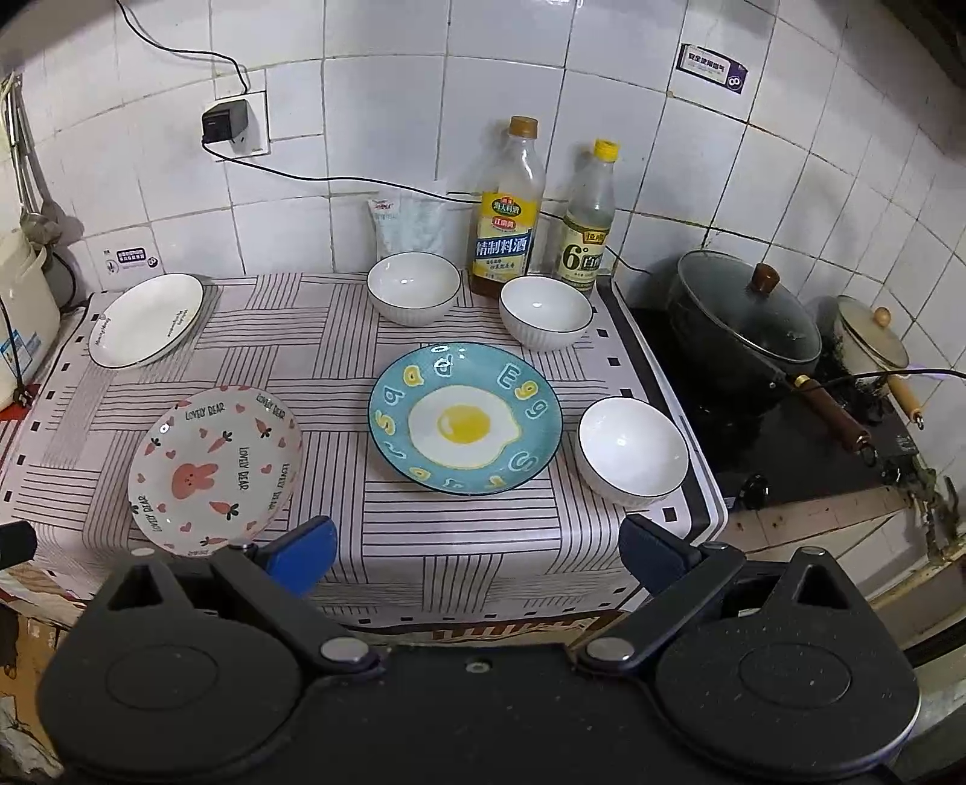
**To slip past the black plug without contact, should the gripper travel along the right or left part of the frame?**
right

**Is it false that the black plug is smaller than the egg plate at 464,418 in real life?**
no

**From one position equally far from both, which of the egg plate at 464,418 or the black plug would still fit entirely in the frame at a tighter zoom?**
the black plug

